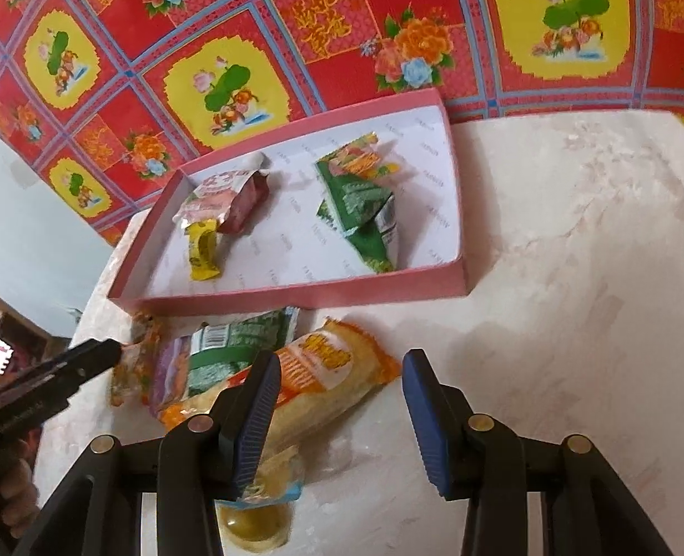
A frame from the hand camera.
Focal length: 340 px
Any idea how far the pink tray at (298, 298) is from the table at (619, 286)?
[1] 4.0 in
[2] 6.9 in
2
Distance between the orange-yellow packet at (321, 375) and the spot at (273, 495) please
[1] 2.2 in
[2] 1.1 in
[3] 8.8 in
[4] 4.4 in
1
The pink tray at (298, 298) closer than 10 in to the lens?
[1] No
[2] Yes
2
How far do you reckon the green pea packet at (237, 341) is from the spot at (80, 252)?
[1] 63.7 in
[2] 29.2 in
2
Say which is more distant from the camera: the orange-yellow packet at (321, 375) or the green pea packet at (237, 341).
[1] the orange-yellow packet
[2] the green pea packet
2
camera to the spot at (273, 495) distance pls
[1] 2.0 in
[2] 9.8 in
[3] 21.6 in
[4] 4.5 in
4
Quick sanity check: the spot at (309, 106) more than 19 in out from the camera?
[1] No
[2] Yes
1
